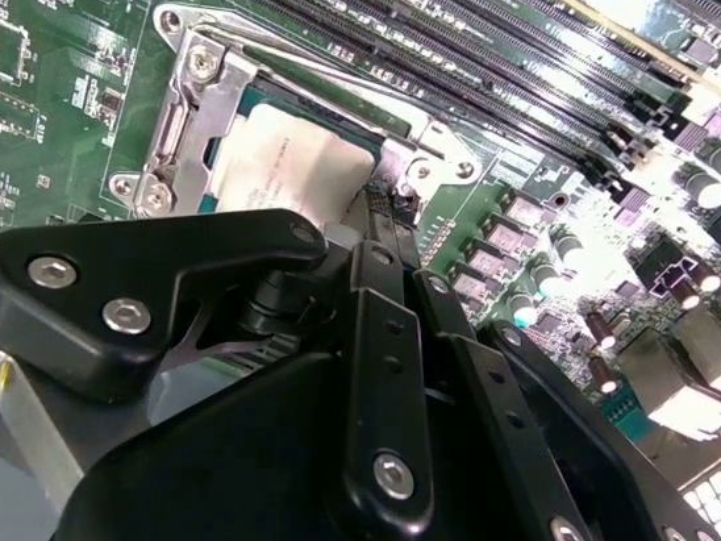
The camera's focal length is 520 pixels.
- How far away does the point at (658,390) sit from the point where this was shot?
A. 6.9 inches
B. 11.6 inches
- A
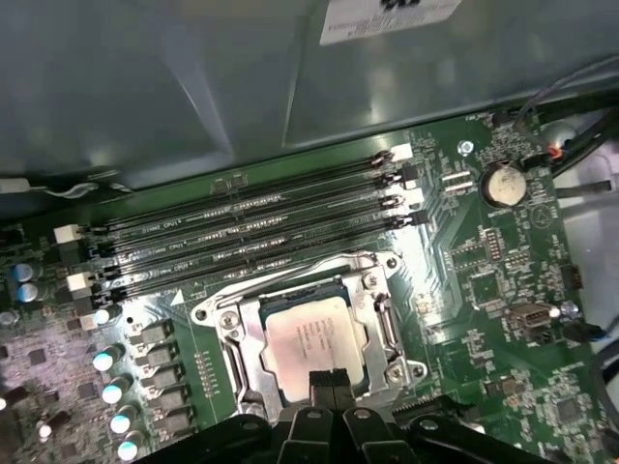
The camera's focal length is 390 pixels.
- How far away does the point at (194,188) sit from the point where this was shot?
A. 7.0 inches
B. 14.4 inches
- A
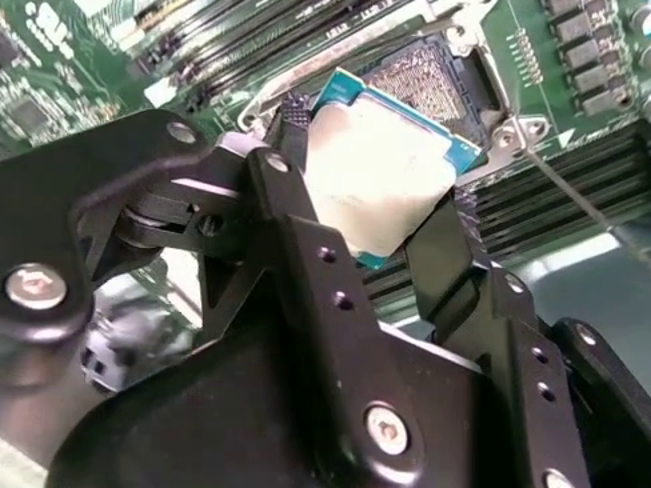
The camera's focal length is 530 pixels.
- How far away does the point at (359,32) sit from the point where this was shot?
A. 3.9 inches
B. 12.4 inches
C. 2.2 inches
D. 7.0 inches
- D
